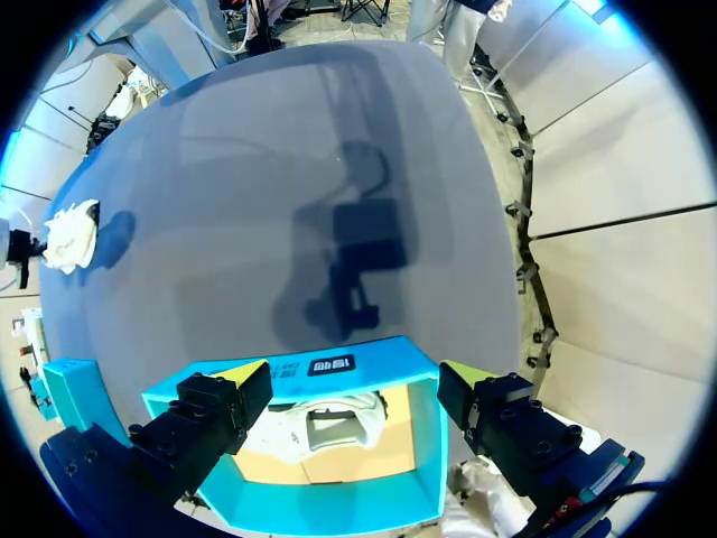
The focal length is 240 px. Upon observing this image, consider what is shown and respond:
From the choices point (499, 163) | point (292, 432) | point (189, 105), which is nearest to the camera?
point (292, 432)

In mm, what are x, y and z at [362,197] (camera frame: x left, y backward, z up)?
(-9, -347, 116)

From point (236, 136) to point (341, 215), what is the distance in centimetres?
25.0

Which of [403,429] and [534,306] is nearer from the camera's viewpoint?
[403,429]

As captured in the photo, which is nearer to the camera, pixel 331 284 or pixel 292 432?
pixel 292 432

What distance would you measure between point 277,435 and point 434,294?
298mm

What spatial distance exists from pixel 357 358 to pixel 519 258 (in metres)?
1.341

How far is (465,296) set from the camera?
357 mm

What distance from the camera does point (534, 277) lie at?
116.1 cm

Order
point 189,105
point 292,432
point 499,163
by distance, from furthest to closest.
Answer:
1. point 499,163
2. point 189,105
3. point 292,432

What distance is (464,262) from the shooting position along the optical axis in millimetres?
358

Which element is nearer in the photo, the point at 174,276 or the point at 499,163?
the point at 174,276

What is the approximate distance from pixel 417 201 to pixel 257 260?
0.264 meters

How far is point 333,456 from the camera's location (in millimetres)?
331

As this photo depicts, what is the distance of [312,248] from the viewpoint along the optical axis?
1.118ft

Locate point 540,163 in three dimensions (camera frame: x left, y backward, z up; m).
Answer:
(-1.162, -1.033, 0.704)

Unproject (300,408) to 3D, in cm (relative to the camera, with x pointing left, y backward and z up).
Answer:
(6.5, -23.8, -15.5)

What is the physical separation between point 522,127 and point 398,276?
1.813 metres

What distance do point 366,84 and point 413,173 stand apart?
216 mm

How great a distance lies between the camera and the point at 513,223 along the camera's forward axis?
3.875 feet

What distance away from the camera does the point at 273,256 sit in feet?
1.103

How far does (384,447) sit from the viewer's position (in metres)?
0.337

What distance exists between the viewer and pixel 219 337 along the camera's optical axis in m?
0.327
